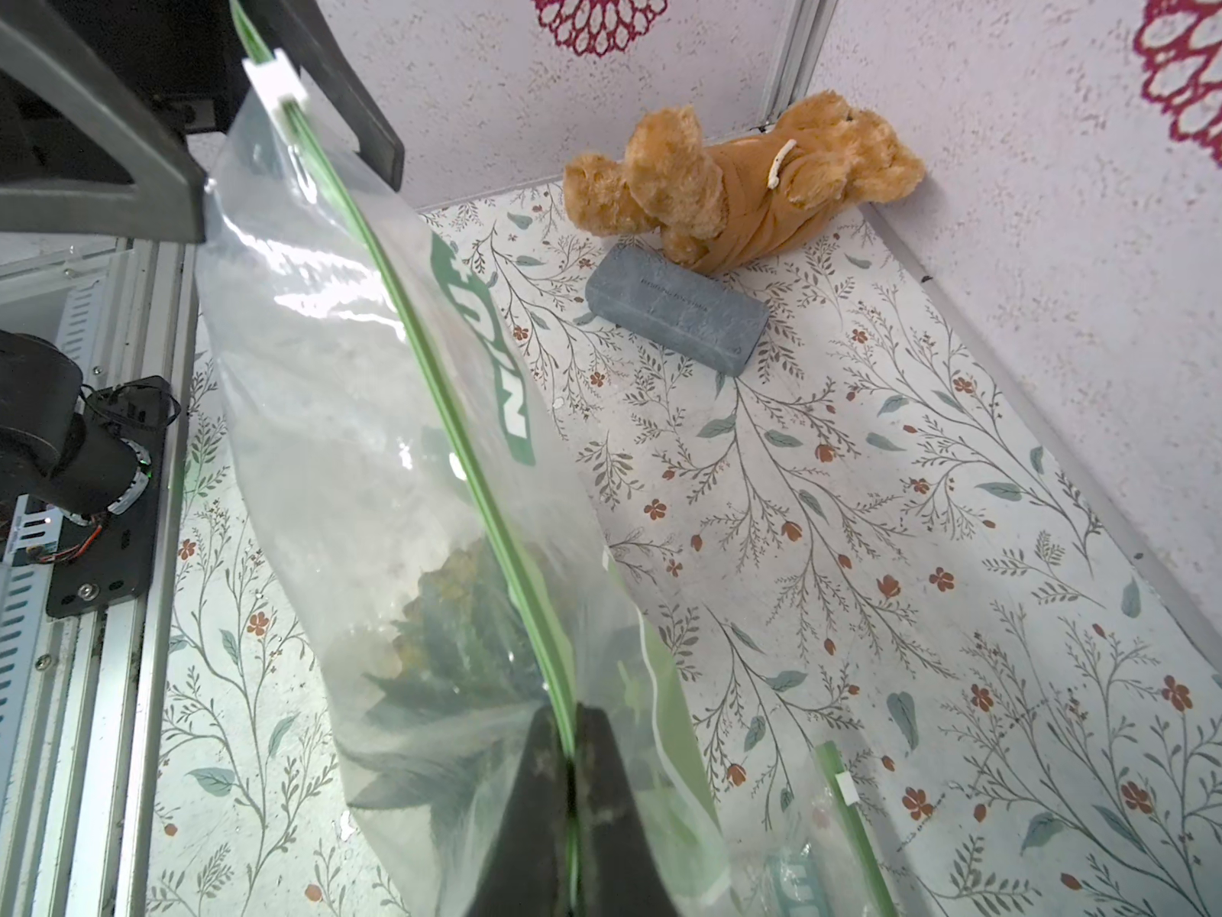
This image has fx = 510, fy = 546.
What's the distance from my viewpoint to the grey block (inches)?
18.7 in.
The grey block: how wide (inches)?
2.8 in.
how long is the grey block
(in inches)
6.4 in.
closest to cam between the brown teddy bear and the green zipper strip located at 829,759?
The green zipper strip.
